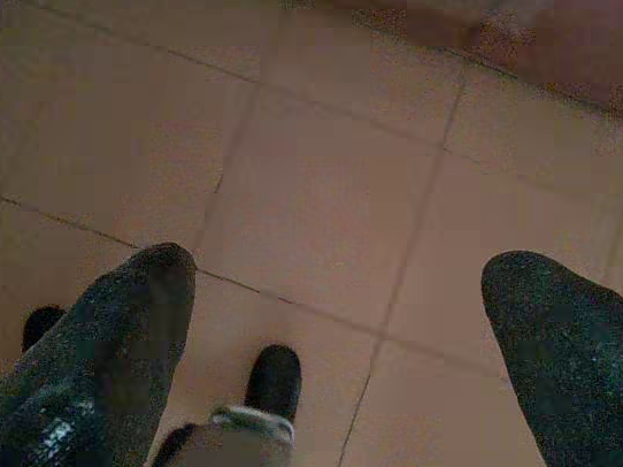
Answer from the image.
Prompt: How much distance separates the camera from the surface at (x=324, y=128)? No need to be exact.
Response: 70 centimetres

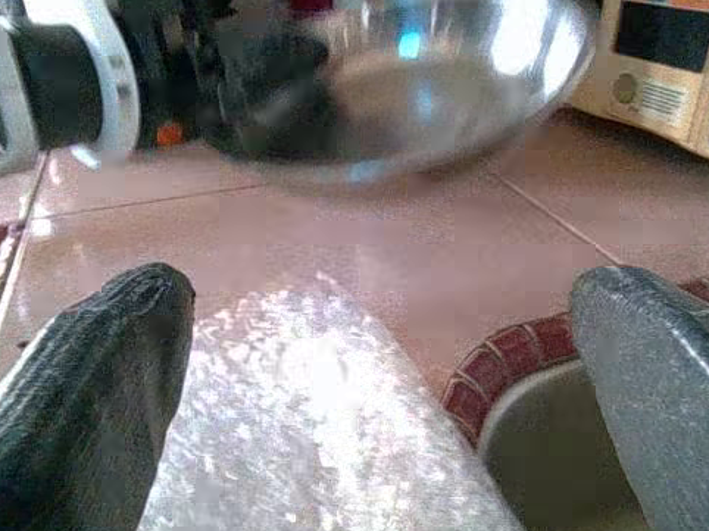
Prompt: How much distance separates the camera from the bowl @ (x=434, y=62)? No need to be exact.
Response: 30 centimetres

